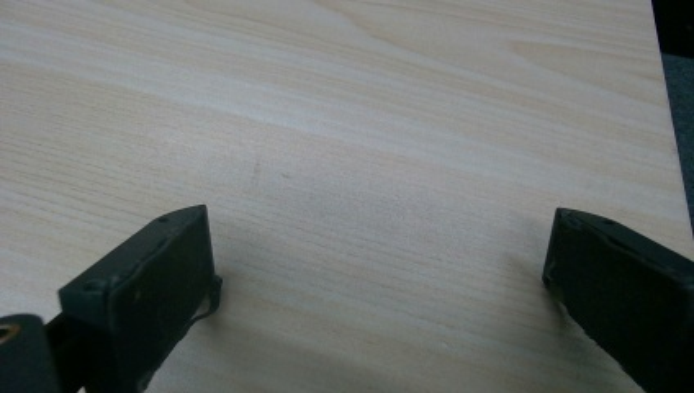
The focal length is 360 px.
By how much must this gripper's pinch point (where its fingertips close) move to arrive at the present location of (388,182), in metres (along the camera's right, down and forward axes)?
(0.005, -0.011, 0.001)

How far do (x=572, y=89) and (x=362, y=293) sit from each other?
0.362ft

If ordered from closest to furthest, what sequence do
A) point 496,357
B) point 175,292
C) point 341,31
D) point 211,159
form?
1. point 175,292
2. point 496,357
3. point 211,159
4. point 341,31

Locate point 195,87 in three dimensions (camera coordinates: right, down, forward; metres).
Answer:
(-0.055, -0.040, 0.130)

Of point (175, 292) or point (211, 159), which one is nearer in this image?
point (175, 292)

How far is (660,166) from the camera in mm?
118

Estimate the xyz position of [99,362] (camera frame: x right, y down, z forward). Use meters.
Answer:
(-0.038, 0.026, 0.054)

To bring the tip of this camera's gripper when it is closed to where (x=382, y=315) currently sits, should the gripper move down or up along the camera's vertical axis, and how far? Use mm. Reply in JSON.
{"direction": "down", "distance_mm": 25}

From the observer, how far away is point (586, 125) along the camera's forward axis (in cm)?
12.5

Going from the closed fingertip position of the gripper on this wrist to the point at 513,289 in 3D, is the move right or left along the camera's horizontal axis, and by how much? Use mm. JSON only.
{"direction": "right", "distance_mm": 38}

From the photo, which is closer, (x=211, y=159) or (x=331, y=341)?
(x=331, y=341)

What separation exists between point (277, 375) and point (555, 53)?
0.153 metres

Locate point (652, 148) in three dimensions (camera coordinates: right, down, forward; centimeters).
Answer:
(10.5, -1.6, 12.1)

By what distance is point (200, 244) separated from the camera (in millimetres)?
77

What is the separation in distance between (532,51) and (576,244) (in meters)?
0.099

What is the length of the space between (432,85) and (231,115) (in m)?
0.074

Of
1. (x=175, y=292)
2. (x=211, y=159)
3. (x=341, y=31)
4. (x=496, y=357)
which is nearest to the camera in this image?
(x=175, y=292)

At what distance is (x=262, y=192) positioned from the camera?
0.111 metres

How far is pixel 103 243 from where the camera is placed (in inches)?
4.04

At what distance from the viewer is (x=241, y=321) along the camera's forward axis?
9.3 centimetres

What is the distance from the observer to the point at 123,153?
0.117 meters

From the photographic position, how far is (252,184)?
0.112m

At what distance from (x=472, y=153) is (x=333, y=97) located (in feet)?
0.172

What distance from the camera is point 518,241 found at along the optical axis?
105 mm

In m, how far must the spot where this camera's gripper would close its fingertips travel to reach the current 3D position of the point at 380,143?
0.026

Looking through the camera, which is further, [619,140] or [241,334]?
[619,140]

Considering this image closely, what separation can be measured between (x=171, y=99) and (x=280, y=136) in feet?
0.145
